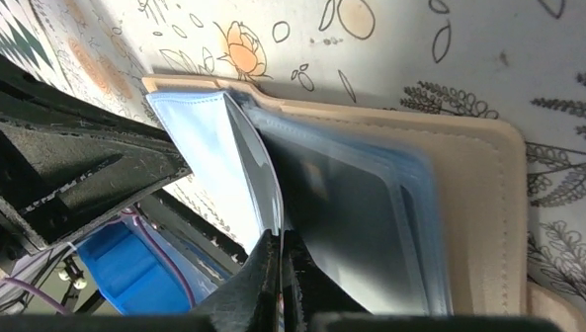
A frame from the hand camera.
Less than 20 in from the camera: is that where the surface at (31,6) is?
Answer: yep
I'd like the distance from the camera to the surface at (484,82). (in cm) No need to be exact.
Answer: About 7 cm from the camera.
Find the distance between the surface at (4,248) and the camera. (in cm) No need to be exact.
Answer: 18 cm.
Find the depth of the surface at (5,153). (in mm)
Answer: Approximately 179 mm.
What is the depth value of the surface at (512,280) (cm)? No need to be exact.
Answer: 9 cm or so.
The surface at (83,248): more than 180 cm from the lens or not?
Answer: nope
